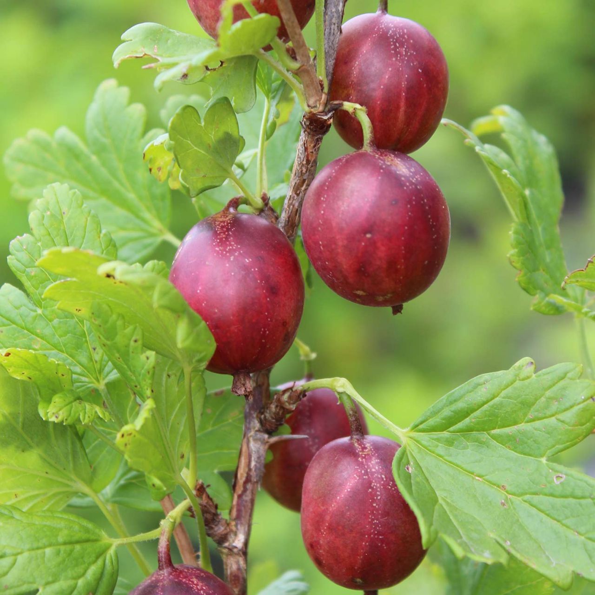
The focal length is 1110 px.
The segment joining pixel (197, 298) and the leaf stem at (191, 428) has a length of 0.8 inches.
The camera sees the leaf stem at (191, 428) at a depth of 6.4 inches.
Measured from the camera, the dark red fruit at (241, 288) is 6.0 inches away.
